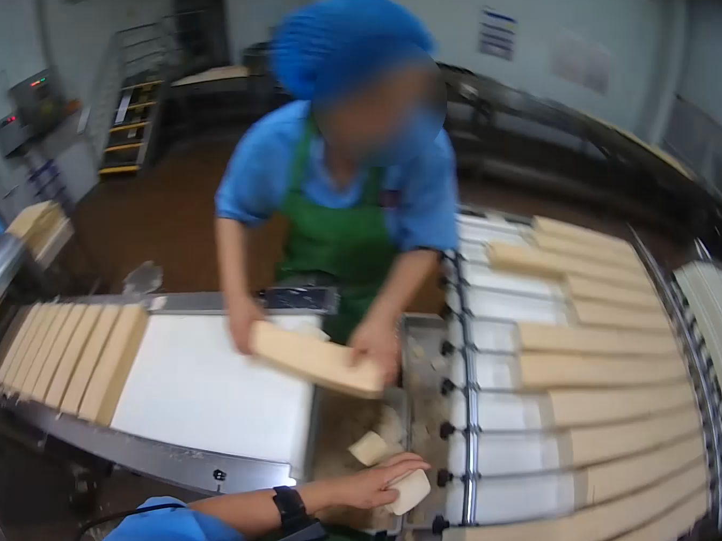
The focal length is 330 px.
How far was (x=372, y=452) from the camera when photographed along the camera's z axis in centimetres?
68.7

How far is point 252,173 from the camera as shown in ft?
2.185

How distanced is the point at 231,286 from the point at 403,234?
40.4 centimetres

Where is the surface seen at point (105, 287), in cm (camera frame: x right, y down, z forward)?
(-203.7, 11.4, 206.5)

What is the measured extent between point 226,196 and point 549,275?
0.927m

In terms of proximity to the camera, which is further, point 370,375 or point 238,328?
point 238,328

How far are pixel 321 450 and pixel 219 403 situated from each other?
84.0 centimetres

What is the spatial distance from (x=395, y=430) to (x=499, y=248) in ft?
2.693

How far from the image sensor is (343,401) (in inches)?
50.25

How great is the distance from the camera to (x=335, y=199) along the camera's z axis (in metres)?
0.641

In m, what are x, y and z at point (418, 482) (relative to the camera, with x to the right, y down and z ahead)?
(0.102, 0.340, 0.451)

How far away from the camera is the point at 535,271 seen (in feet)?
2.970

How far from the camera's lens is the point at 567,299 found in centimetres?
82.1

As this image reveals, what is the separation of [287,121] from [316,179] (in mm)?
132

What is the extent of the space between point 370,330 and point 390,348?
0.051 m

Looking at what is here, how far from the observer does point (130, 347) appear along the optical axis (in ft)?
2.355

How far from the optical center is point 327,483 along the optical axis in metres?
0.391

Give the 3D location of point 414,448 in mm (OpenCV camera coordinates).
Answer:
(255, 783, 1302)

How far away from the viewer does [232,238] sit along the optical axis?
0.756m
